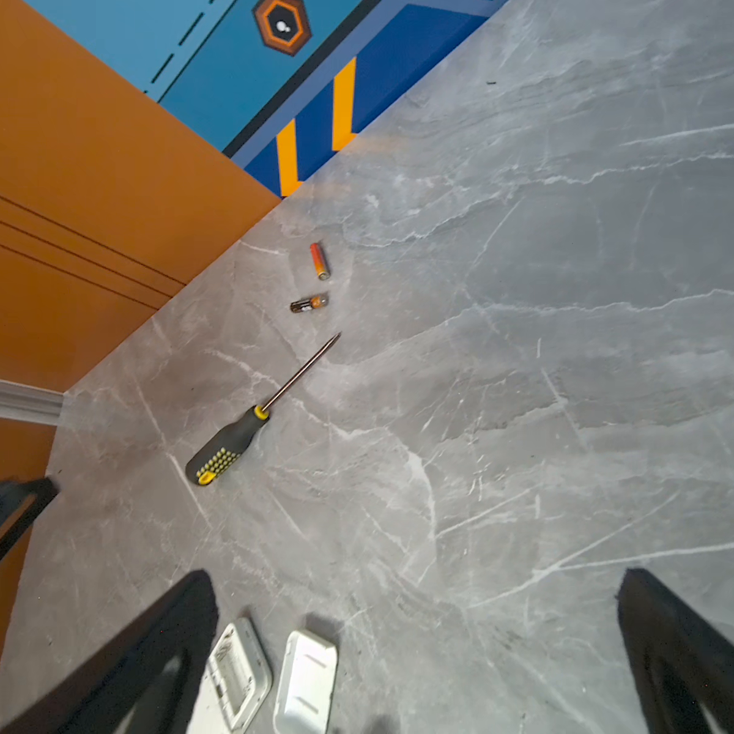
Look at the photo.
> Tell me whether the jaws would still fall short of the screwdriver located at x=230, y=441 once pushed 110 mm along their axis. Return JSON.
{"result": true}
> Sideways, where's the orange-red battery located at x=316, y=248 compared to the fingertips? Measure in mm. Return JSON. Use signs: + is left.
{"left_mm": 90}
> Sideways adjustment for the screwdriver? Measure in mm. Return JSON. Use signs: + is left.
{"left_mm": 163}
